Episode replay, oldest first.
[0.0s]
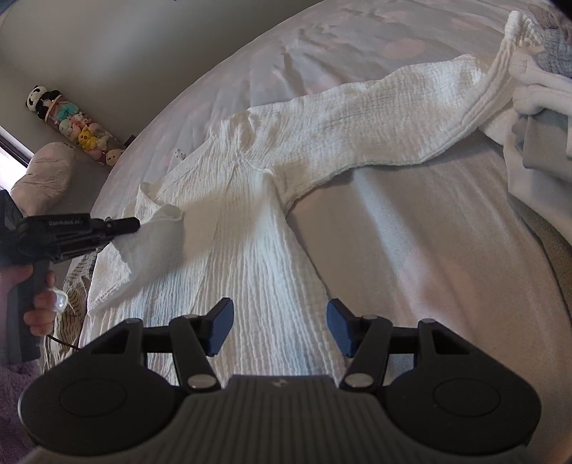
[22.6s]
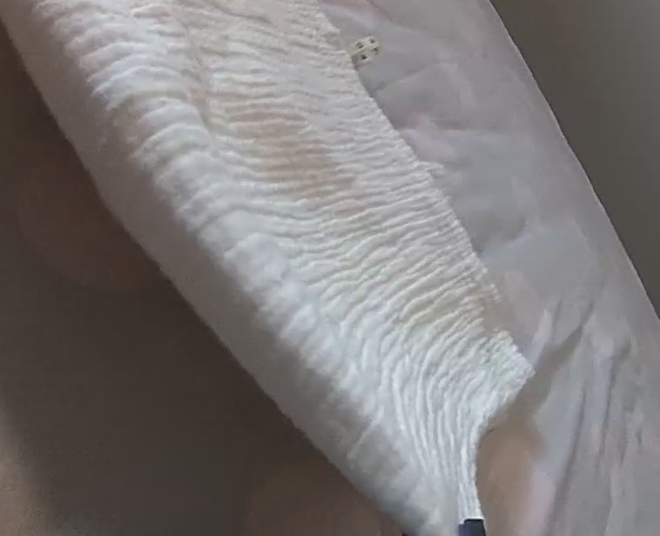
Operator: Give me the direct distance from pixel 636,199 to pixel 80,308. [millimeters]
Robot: 1766 mm
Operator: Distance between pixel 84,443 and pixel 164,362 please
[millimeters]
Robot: 42 mm
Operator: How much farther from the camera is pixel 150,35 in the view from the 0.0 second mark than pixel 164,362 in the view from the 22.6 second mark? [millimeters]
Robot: 1013 mm
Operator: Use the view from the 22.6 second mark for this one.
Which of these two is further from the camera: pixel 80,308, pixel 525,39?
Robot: Pixel 525,39
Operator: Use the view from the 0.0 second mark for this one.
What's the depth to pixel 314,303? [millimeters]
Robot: 187 mm
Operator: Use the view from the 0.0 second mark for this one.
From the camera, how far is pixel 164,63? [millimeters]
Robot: 1406 mm
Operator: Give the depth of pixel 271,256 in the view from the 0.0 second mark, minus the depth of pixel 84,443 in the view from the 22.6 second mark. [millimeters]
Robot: 61 mm
